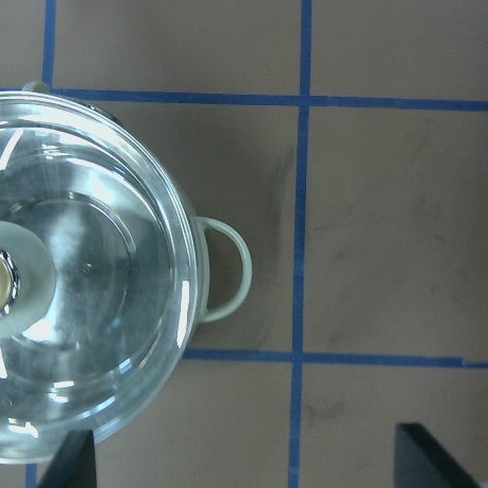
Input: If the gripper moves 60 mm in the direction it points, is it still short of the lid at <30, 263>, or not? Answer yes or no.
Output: Yes.
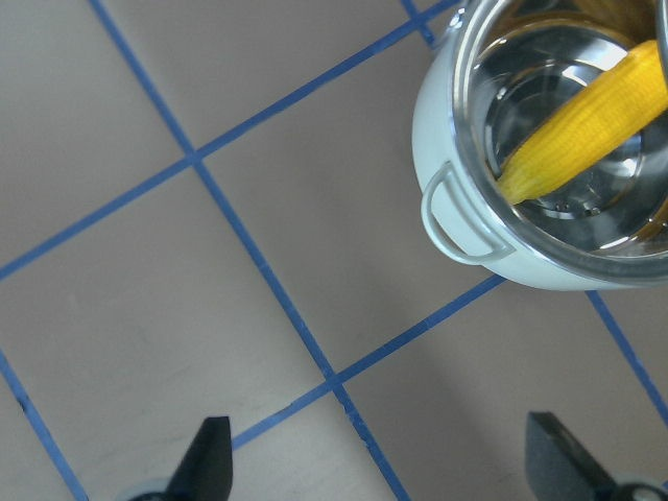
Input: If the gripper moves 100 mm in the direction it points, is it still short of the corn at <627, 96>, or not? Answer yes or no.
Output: Yes.
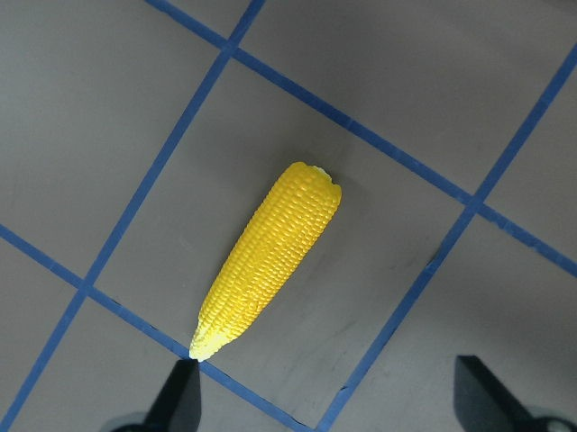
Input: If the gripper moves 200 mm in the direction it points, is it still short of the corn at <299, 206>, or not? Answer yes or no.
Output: No.
